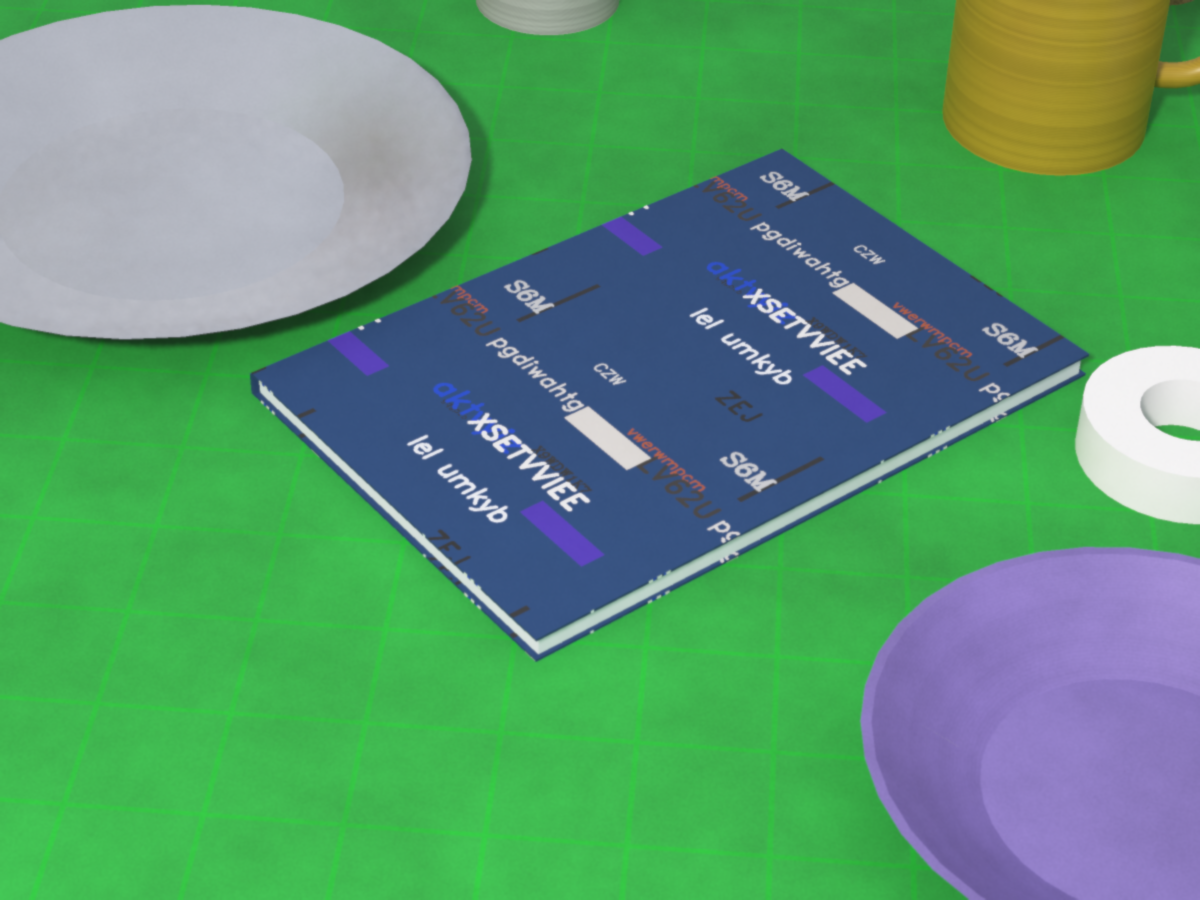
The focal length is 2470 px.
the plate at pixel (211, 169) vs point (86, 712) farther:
the plate at pixel (211, 169)
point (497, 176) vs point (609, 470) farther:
point (497, 176)
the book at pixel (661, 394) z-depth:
812 mm
